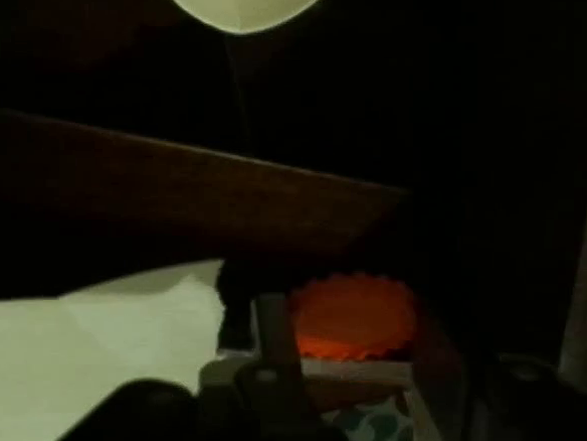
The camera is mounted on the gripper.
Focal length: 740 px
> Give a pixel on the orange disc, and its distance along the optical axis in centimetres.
(352, 317), 16.4 cm
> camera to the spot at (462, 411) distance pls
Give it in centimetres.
13.9
